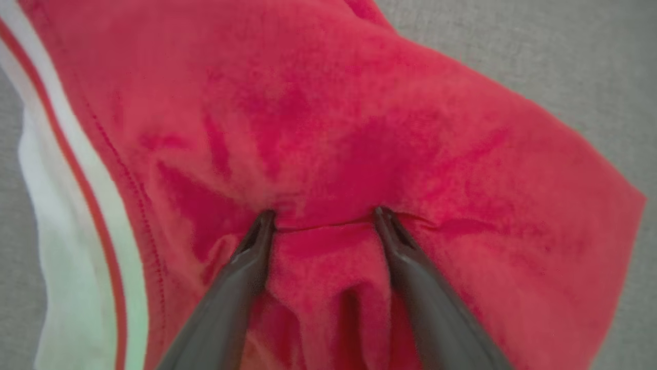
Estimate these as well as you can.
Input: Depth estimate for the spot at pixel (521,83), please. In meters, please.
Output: 0.134 m
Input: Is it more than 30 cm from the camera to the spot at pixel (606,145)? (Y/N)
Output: N
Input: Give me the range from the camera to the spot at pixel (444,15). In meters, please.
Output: 0.131 m
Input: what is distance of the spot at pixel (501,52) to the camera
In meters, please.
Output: 0.134 m
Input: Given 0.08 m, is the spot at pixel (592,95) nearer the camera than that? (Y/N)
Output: N
